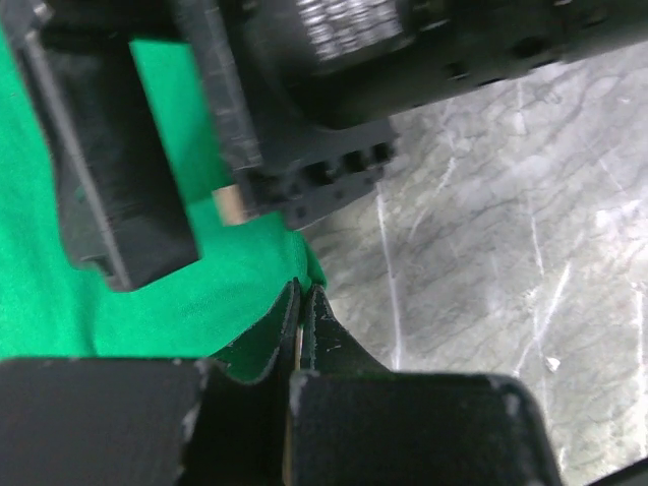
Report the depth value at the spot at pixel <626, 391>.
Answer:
21.0cm from the camera.
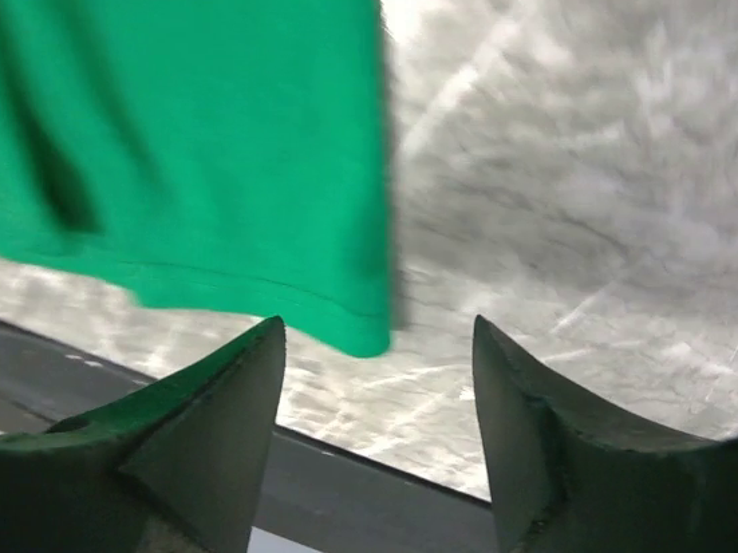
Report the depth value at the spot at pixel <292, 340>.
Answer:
22.1cm from the camera.
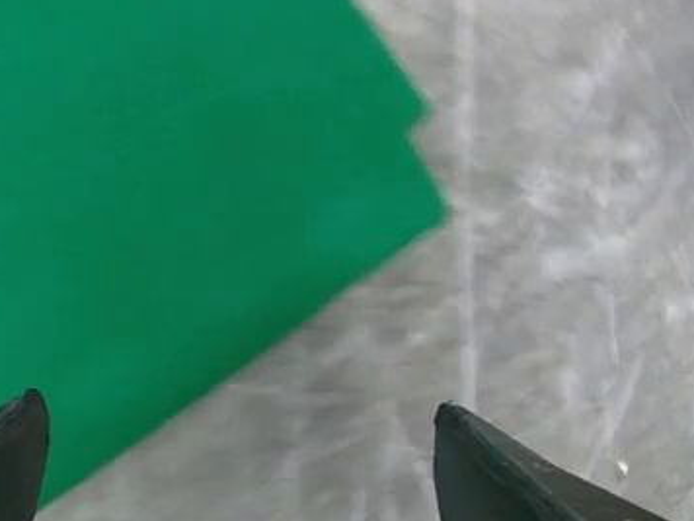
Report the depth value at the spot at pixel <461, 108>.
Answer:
35.0cm from the camera.
